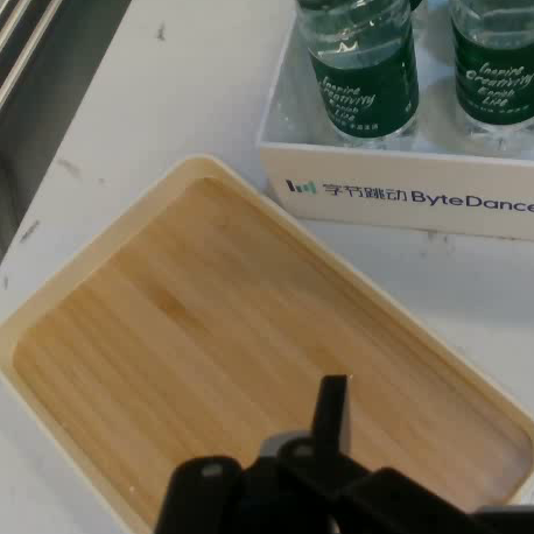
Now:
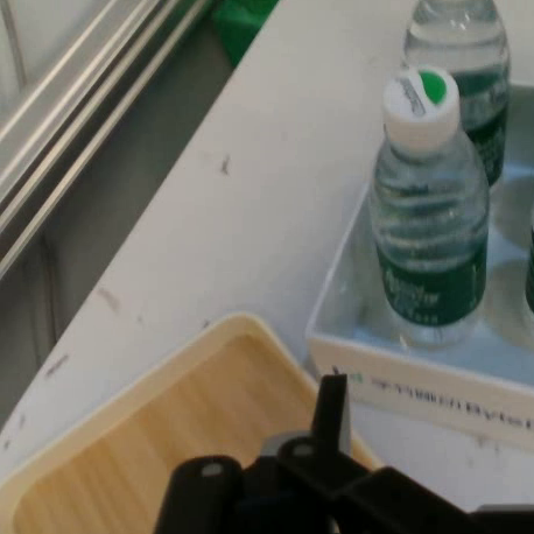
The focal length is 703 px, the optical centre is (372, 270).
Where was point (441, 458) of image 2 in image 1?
[397, 254]
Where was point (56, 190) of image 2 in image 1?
[1, 89]
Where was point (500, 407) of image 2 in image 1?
[442, 190]
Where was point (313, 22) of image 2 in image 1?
out of view
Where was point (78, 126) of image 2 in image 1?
[13, 22]
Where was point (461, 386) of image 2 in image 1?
[403, 170]
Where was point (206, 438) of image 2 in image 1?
[181, 269]
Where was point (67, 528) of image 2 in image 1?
[63, 362]
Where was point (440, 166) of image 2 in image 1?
out of view
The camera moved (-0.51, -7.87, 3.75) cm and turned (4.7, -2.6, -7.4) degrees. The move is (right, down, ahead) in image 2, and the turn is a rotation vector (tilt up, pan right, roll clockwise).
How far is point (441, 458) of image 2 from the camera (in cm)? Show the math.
Same point in image 1: (397, 254)
Lens distortion: small
With the camera's turn undone = (397, 254) rotated by (-4.7, 2.6, 7.4) degrees = (427, 317)
Disparity in y = 317 − 458 = -141 px
Pixels from centre = 317 − 270 = 47 px
Depth = (focal length × move down − pixels from centre × move ahead) / disparity = (703 × (-7.87) − 47 × 3.75) / (-141) = (-5532.61 − 176.25) / (-141) = -5708.86 / (-141) = 40.5 cm
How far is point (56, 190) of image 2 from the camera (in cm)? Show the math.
Same point in image 1: (1, 89)
Lens distortion: small
With the camera's turn undone = (1, 89) rotated by (-4.7, 2.6, 7.4) degrees = (69, 110)
Disparity in y = 110 − 190 = -80 px
Pixels from centre = 110 − 270 = -160 px
Depth = (focal length × move down − pixels from centre × move ahead) / disparity = (703 × (-7.87) − (-160) × 3.75) / (-80) = (-5532.61 − (-600)) / (-80) = -4932.61 / (-80) = 61.7 cm
